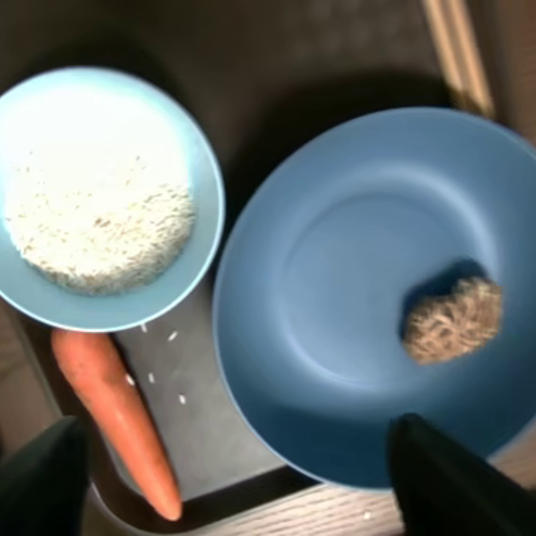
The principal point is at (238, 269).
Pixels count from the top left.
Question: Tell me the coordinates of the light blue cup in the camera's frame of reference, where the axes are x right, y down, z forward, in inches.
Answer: (-2.9, -3.1, 8.8)

